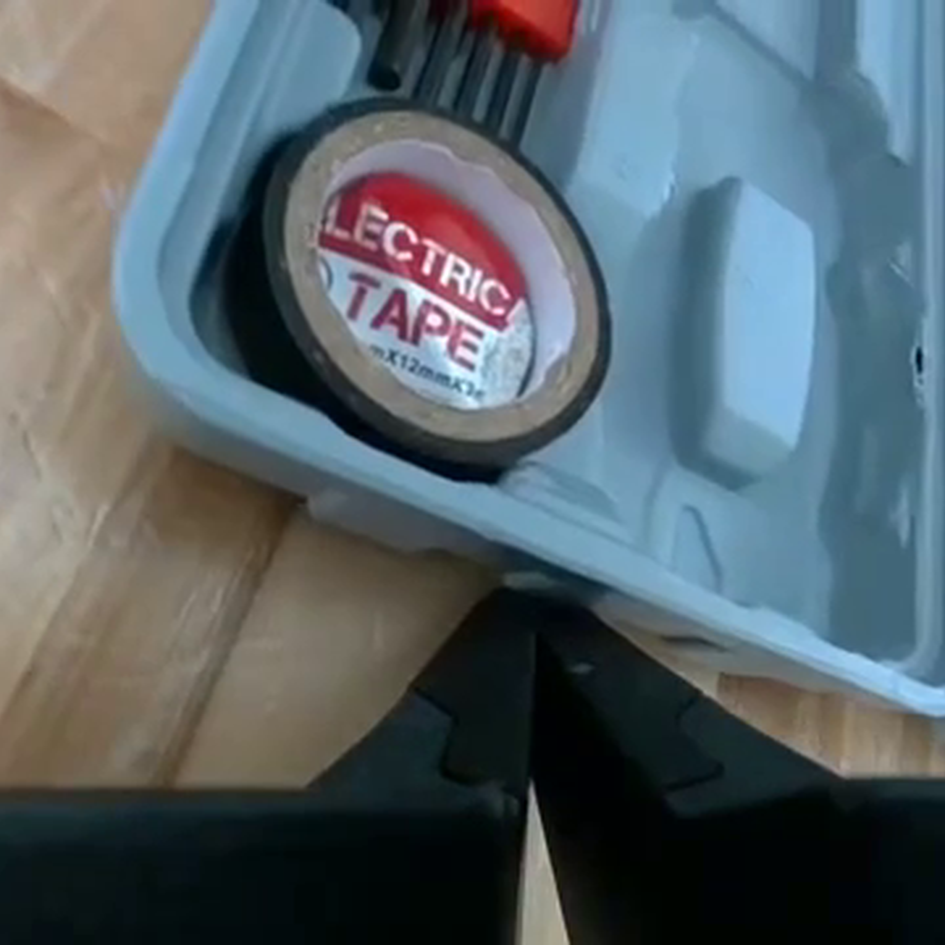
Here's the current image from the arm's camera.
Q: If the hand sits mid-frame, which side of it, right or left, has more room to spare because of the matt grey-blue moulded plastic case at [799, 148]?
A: left
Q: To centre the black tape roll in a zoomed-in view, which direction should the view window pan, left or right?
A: left
